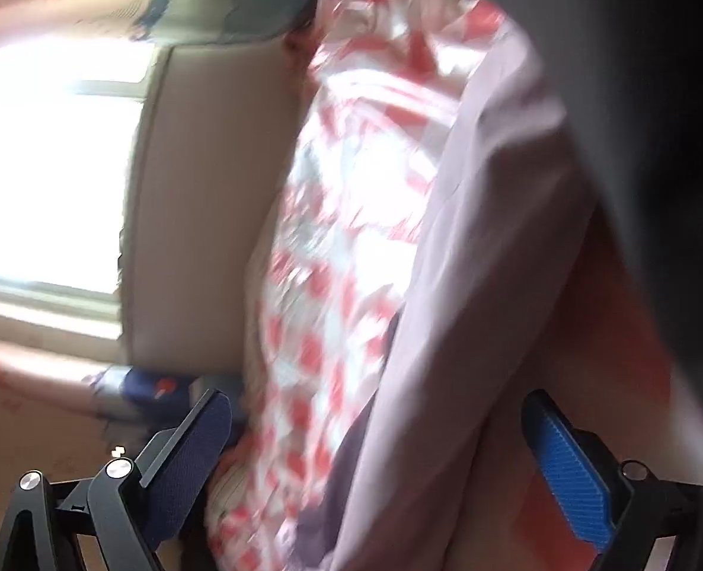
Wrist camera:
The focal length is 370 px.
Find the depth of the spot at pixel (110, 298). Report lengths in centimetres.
100.5 centimetres from the camera.
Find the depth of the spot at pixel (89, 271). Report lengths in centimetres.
97.3 centimetres from the camera.
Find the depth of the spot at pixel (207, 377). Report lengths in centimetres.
97.5 centimetres from the camera.
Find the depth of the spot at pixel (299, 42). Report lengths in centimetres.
73.7 centimetres from the camera.
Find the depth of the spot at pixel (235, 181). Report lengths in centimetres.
87.0 centimetres from the camera.
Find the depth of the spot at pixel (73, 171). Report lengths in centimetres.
82.3 centimetres from the camera.
